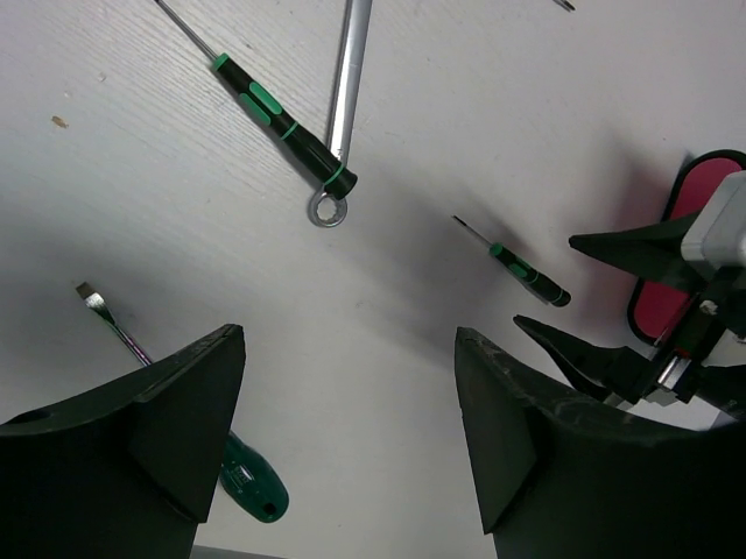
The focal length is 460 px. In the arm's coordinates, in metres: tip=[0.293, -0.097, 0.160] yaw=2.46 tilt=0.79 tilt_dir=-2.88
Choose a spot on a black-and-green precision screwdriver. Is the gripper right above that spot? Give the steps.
Black-and-green precision screwdriver: at (534, 280)
Where the gripper would land: (232, 254)
Gap right in the picture ≈ 0.243 m
Gap up in the picture ≈ -0.042 m
Picture right, in the arm's axes = (cos(yaw), sin(yaw)) = (cos(2.46), sin(2.46)) = (-0.777, 0.630)
Picture up, in the arm's axes = (-sin(yaw), cos(yaw)) = (-0.630, -0.777)
Move = gap right × picture right + gap up × picture up = 0.243 × (-0.777, 0.630) + (-0.042) × (-0.630, -0.777) = (-0.162, 0.186) m
Target = tip + move = (0.293, -0.097) + (-0.162, 0.186) = (0.131, 0.089) m
Distance to move = √((-0.162)² + 0.186²) = 0.247 m
Lined up (within 0.02 m)? 0.247 ≥ 0.02, so no
